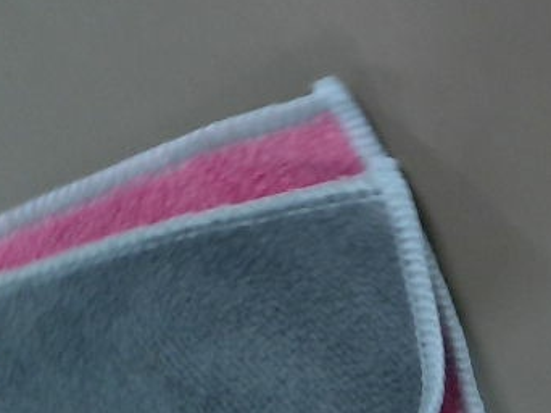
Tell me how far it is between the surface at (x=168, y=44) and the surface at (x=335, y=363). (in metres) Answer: 0.088 m
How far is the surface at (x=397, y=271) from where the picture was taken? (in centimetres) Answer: 17.5 cm
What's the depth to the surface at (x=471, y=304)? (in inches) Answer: 7.2 in
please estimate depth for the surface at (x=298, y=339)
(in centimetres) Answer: 18.2 cm
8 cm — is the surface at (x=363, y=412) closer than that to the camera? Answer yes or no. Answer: no
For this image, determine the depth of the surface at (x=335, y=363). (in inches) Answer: 7.1 in
